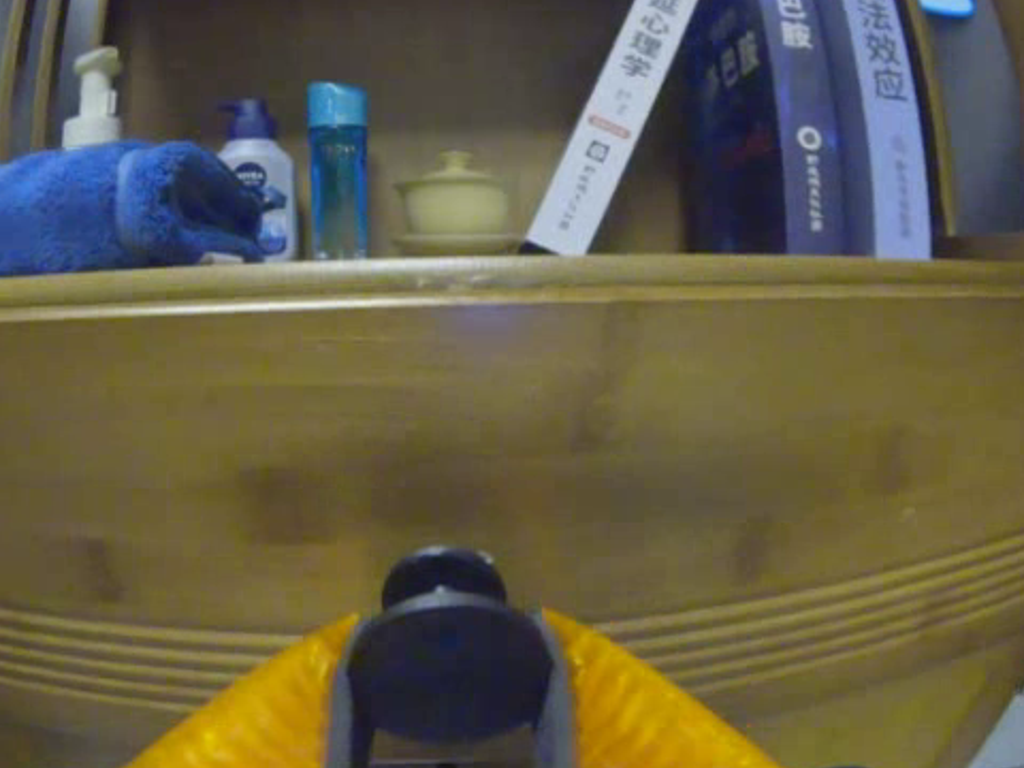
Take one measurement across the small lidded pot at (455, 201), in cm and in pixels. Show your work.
Real size ≈ 6.6 cm
Opposite edges: (404, 205), (511, 200)
Apparent size = √((511 - 404)² + (205 - 200)²) = 107 px
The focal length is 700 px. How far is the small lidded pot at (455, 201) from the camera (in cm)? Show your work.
Distance from the camera = focal length × real size / apparent size = 700 × 6.6 / 107 = 43.2 cm
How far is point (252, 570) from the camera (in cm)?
17.0
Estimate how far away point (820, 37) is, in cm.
29.6
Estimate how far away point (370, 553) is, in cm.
17.1
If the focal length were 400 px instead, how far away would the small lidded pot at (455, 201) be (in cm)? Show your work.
Distance from the camera = focal length × real size / apparent size = 400 × 6.6 / 107 = 24.7 cm
